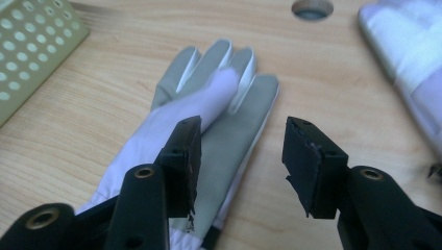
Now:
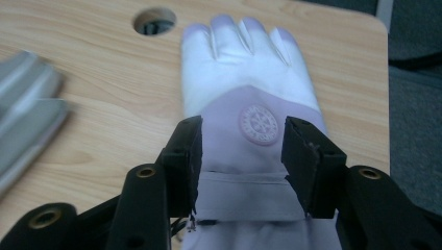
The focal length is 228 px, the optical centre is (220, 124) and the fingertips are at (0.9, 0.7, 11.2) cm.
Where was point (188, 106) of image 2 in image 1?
[403, 75]
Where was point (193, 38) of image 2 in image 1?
[380, 15]
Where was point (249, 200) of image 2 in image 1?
out of view
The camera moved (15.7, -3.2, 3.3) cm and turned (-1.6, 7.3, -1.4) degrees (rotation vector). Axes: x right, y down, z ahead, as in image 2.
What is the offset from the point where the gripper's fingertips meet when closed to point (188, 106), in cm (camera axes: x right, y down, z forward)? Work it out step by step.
Same point in image 1: (403, 75)
Lens distortion: small
Without the rotation = (403, 75) rotated by (1.6, -7.3, 1.4) degrees = (361, 77)
Disparity in x = 361 - 188 = 173 px
Pixels from centre = 361 - 220 = 141 px
Depth = (focal length * move right - pixels from centre * move ahead) / disparity = (228 * 15.7 - 141 * 3.3) / 173 = (3579.6 - 465.3) / 173 = 3114.3 / 173 = 18.0 cm
Right of the camera = (x - centre x) * depth / focal length = (188 - 220) * 18.0 / 228 = -2.5 cm
Down from the camera = (y - centre y) * depth / focal length = (106 - 124) * 18.0 / 228 = -1.4 cm
From the fingertips = (right, down, depth) - fingertips = (-2.5, -1.4, 18.0) - (0.9, 0.7, 11.2) = (-3.4, -2.1, 6.8) cm
Is that point where the fingertips would close? no
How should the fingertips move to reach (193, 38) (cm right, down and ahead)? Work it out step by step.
Same point in image 1: (380, 15)
Lens distortion: small
Without the rotation = (380, 15) rotated by (1.6, -7.3, 1.4) degrees = (344, 19)
Disparity in x = 344 - 193 = 151 px
Pixels from centre = 344 - 220 = 124 px
Depth = (focal length * move right - pixels from centre * move ahead) / disparity = (228 * 15.7 - 124 * 3.3) / 151 = (3579.6 - 409.2) / 151 = 3170.4 / 151 = 21.0 cm
Right of the camera: about -2.5 cm
Down from the camera: about -8.1 cm
From the fingertips = (right, down, depth) - fingertips = (-2.5, -8.1, 21.0) - (0.9, 0.7, 11.2) = (-3.4, -8.8, 9.8) cm
Is that point where the fingertips would close? no
